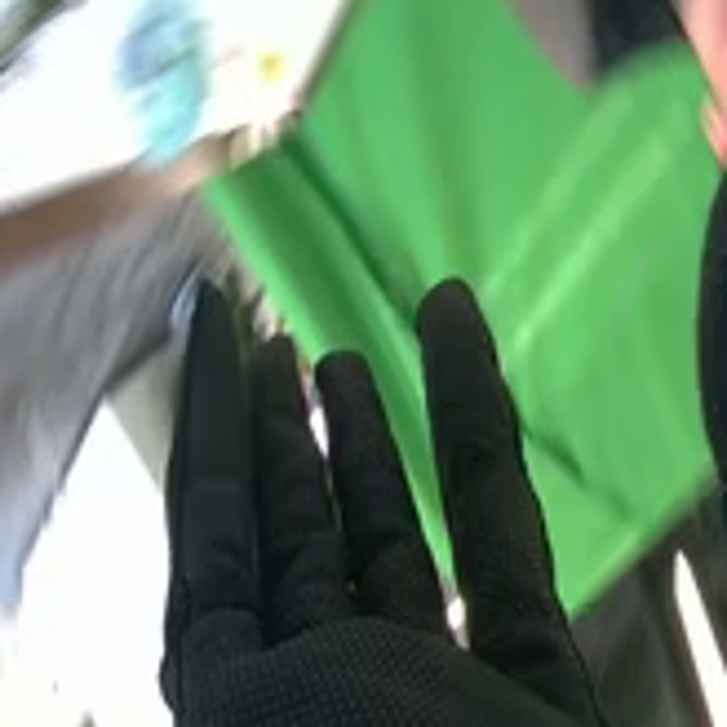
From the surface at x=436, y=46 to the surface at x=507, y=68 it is 0.19 metres.
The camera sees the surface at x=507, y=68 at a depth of 1.30 metres.
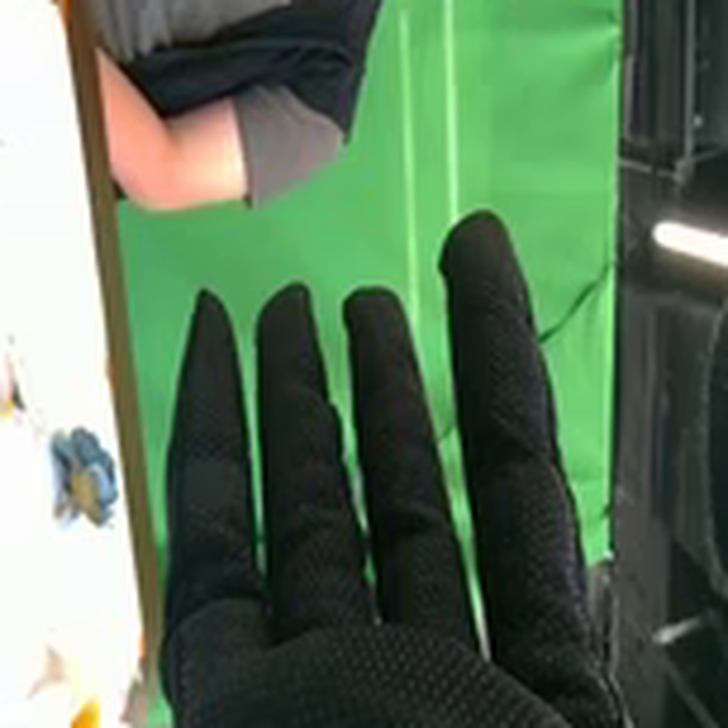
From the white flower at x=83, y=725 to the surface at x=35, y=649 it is 0.04 metres.
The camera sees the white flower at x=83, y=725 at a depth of 0.32 metres.
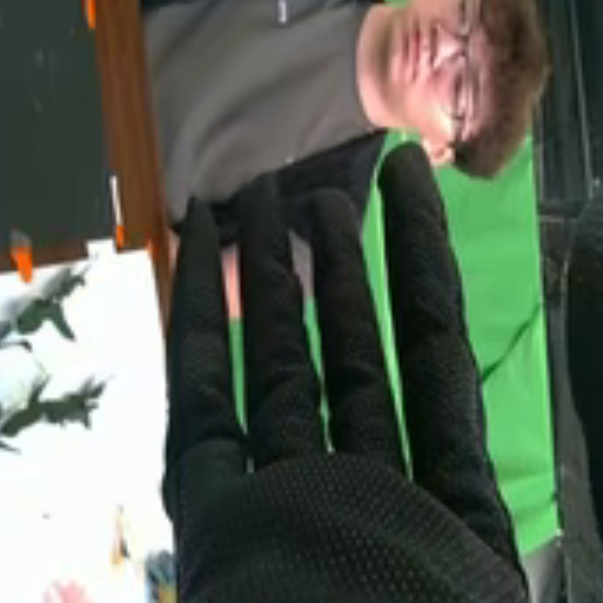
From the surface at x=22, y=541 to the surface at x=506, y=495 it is 1.60 metres.
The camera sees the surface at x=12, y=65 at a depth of 0.26 metres.
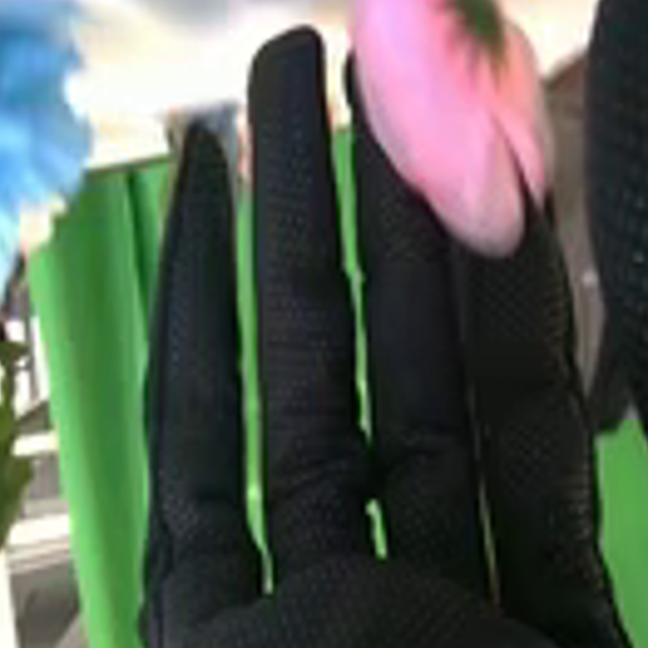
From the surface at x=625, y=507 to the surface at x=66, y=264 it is 1.34 metres.
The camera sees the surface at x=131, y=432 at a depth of 1.41 metres.
